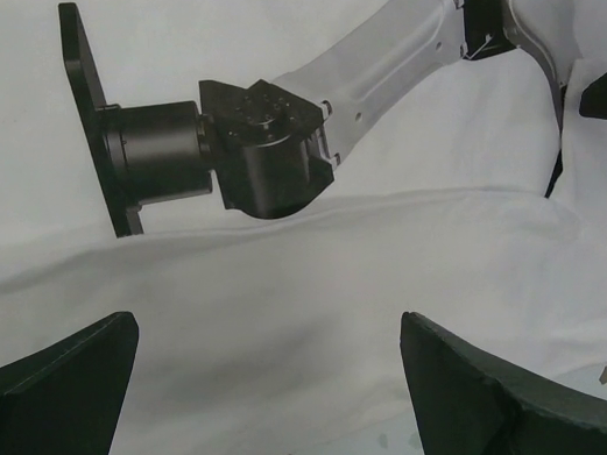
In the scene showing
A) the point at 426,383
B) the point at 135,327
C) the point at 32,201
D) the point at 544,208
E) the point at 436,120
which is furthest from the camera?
the point at 544,208

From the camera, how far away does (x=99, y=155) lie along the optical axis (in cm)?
17.9

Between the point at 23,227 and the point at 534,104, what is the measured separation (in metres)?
0.25

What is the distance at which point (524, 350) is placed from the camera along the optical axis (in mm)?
248

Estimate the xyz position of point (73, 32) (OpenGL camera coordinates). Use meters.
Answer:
(-0.089, 0.076, -0.175)

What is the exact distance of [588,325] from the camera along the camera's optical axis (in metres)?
0.26

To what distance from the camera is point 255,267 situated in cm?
20.0

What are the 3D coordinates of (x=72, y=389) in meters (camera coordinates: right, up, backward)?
(-0.053, -0.037, -0.101)

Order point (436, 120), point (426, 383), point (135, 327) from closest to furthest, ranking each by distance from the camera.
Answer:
1. point (426, 383)
2. point (135, 327)
3. point (436, 120)

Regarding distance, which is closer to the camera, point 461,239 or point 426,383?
point 426,383

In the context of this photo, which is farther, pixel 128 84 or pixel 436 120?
pixel 436 120

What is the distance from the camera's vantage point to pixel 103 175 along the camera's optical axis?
17.9cm

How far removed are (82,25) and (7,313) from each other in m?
0.12

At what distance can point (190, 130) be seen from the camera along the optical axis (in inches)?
7.47

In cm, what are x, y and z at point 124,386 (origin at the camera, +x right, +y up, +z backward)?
(-5.5, -4.8, -13.4)

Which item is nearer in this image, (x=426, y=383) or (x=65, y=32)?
(x=426, y=383)

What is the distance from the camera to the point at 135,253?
18.4 cm

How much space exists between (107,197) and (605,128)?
26.4 cm

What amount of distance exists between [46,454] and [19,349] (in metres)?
0.10

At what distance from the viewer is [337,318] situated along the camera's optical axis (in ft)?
0.70

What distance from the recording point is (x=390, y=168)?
0.22 m

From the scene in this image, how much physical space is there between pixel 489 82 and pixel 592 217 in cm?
10.0

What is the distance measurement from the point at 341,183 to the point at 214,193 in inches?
2.31
